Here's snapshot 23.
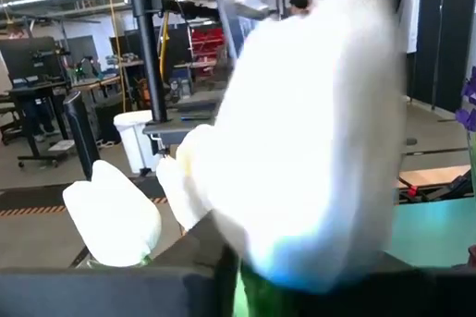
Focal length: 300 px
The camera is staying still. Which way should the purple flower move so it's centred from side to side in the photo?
Left.
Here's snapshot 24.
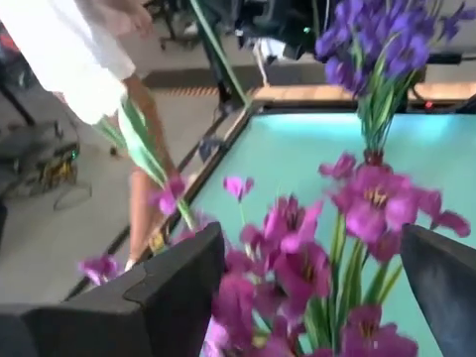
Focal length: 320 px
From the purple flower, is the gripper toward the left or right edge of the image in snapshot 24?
Right.
